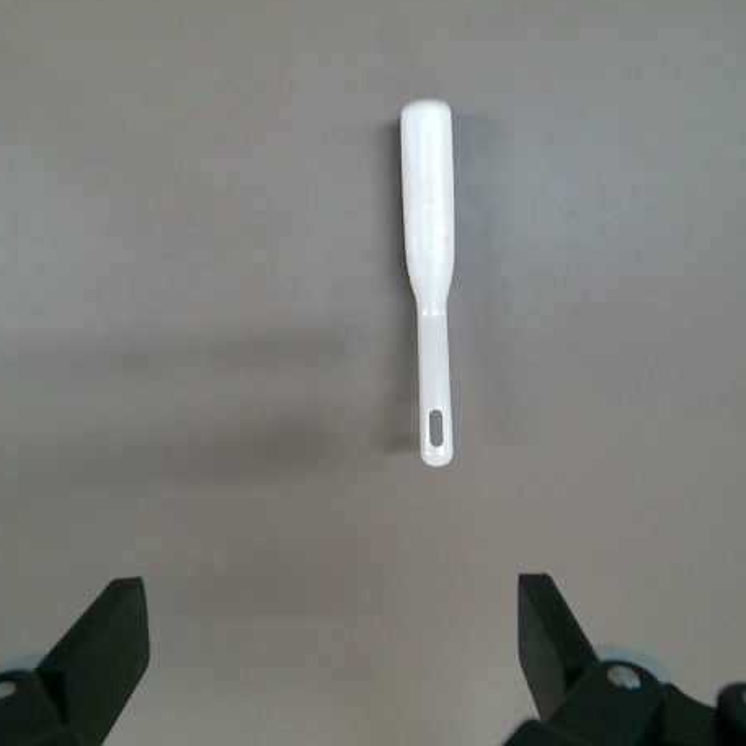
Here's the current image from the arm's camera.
The brush handle at (x=426, y=142) sits on which side of the fingers, left or right? Tell me briefly.
My answer: right.
Work out how far the brush handle at (x=426, y=142) is from the camera's viewpoint. Give it in centimeters. Answer in a sentence.
That's 47.7 centimeters.
